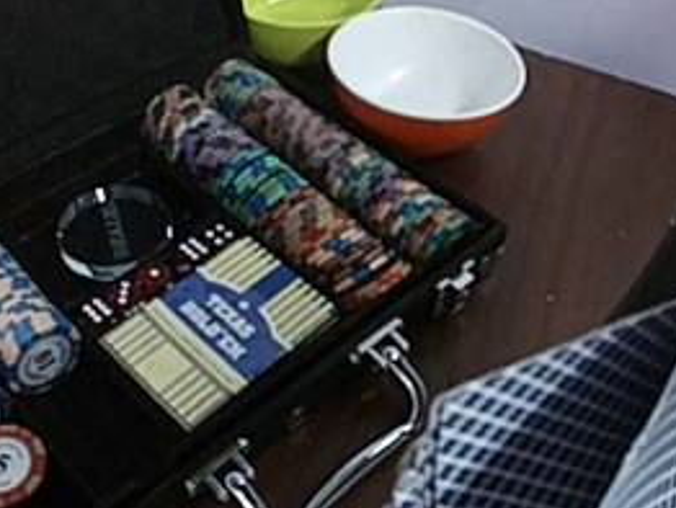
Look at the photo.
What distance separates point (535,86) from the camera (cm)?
~58.8 cm

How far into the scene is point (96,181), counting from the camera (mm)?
~466 mm

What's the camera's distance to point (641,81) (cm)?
~65.7 cm

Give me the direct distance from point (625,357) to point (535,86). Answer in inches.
~19.3 in

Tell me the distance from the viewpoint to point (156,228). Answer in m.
~0.449 m

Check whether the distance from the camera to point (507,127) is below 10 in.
no

